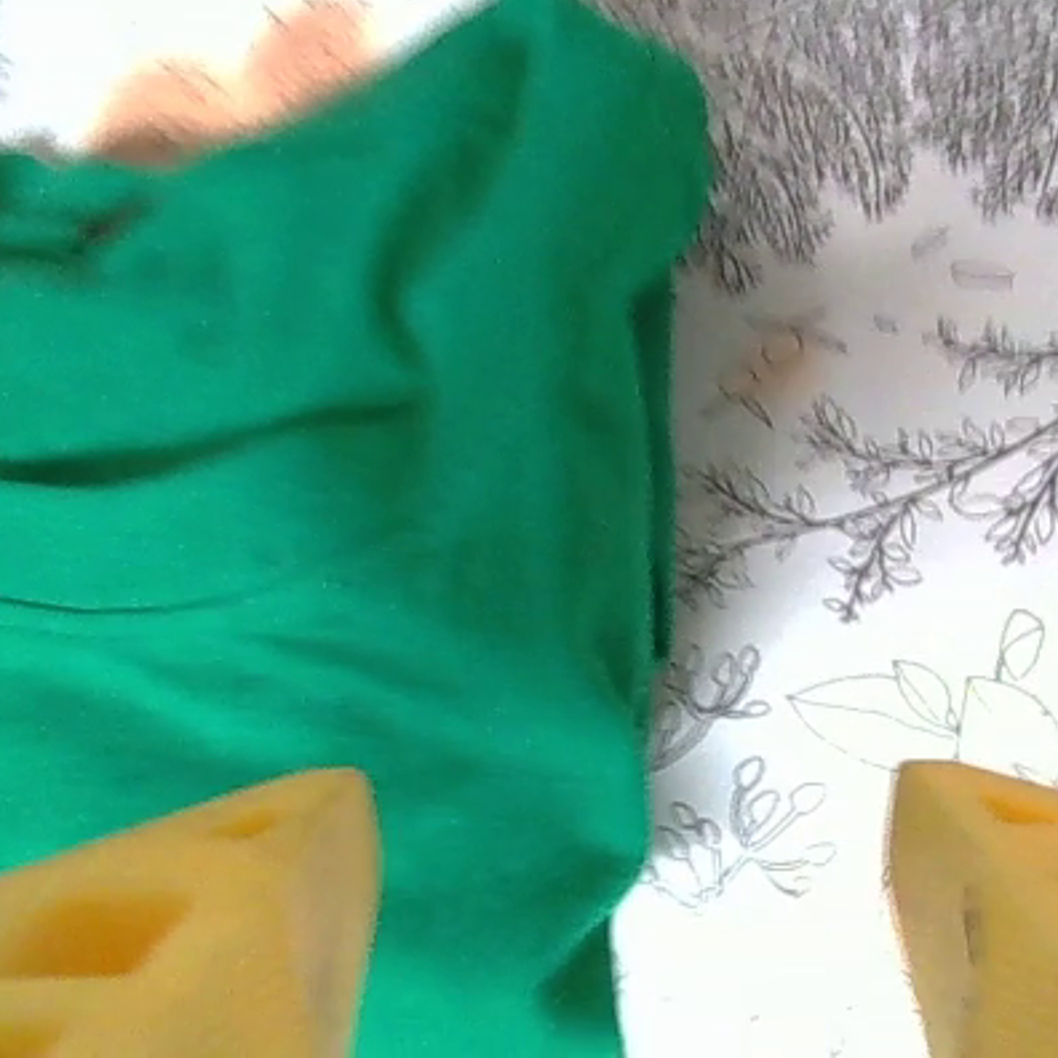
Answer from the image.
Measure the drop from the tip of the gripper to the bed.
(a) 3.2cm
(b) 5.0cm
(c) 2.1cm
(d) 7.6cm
(d) 7.6cm
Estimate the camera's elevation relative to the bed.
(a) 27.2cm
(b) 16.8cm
(b) 16.8cm
